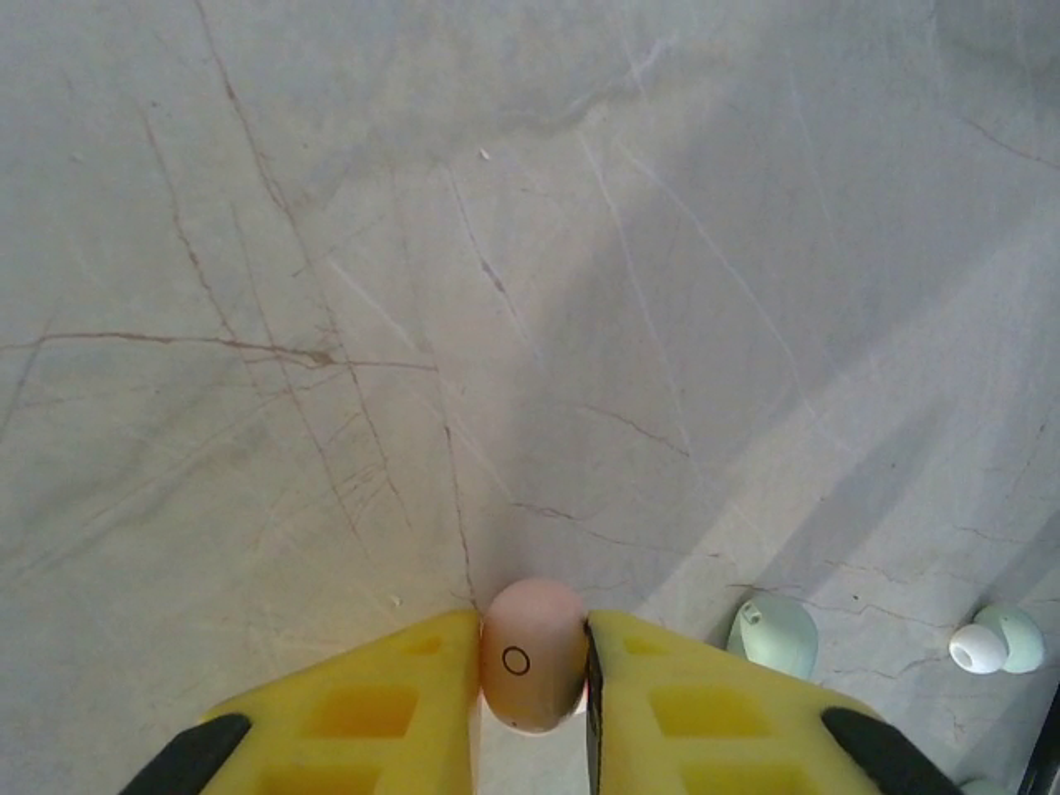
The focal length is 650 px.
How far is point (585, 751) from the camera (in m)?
0.116
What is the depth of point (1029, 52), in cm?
12.5
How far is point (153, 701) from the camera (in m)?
0.076
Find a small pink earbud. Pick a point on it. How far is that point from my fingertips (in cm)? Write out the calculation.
Where the fingertips would meet: at (532, 645), depth: about 9.3 cm
Small pink earbud: at (530, 655), depth: about 8.4 cm
Ahead = object depth - fingertip depth = 8.4 - 9.3 = -0.9 cm
Right of the fingertips: about 0.0 cm
Down from the fingertips: about -0.2 cm
Distance = sqrt(ahead^2 + right^2 + down^2) = sqrt((-0.9)^2 + 0.0^2 + (-0.2)^2) = 0.9 cm
